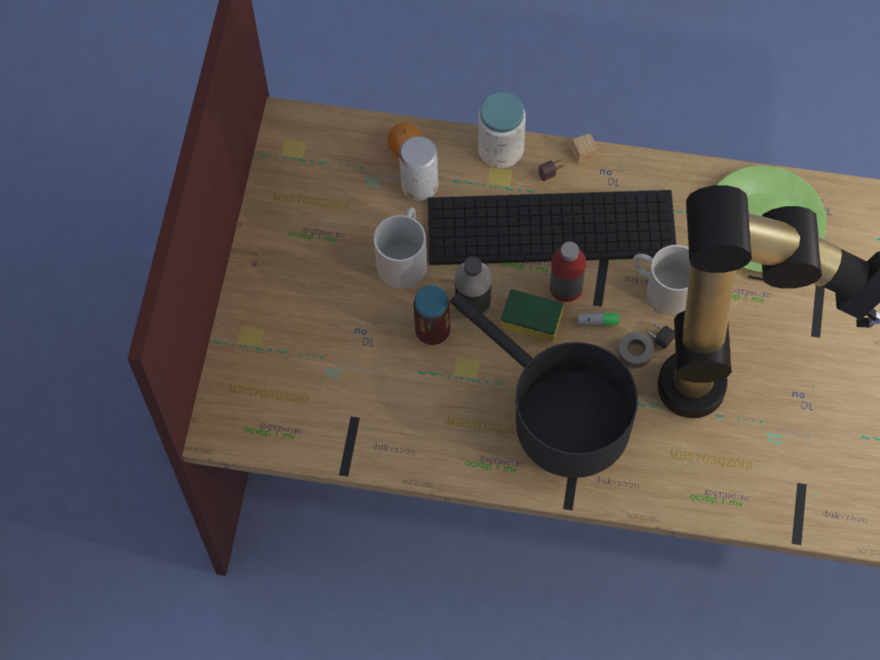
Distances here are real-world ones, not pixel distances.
The direct distance between point (521, 262) and point (518, 430) works out to 34cm.
From the pot @ (567, 402) to the jar @ (501, 130) it is 49cm.
The picture puts the pot @ (567, 402) at a depth of 321cm.
From the cube @ (584, 148) to the charger @ (663, 336) it is 38cm.
Ranking point (786, 130) and the cube @ (584, 148) by depth, the farther comes out as point (786, 130).
In the real scene, point (786, 130) and point (221, 386) are separated by 156cm, point to point.
The camera is separated from the charger @ (663, 336) by 324cm.
The estimated depth of point (565, 141) from the camera is 343cm.
